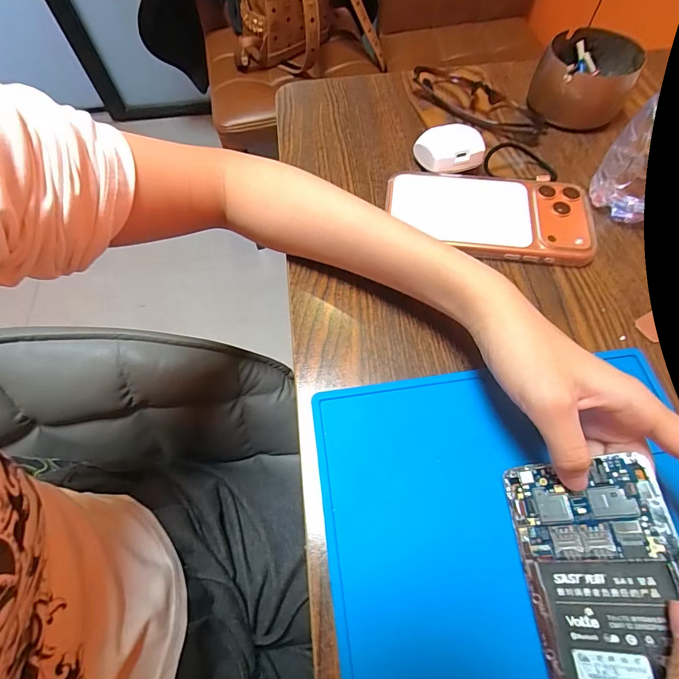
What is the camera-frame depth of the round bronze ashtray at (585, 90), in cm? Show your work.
Edges: (608, 30), (559, 128)
Actual size parallel to the image plane ≈ 10.6 cm
Size in pixels = sqrt((608 - 559)^2 + (128 - 30)^2) = 110 px
Focal length ≈ 390 px
Distance = focal length * actual size / size in pixels = 390 * 10.6 / 110 = 37.6 cm
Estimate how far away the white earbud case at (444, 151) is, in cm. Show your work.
Edges: (412, 148), (485, 148)
Actual size parallel to the image plane ≈ 6.5 cm
Size in pixels = 485 - 412 = 73 px
Distance = focal length * actual size / size in pixels = 390 * 6.5 / 73 = 34.7 cm
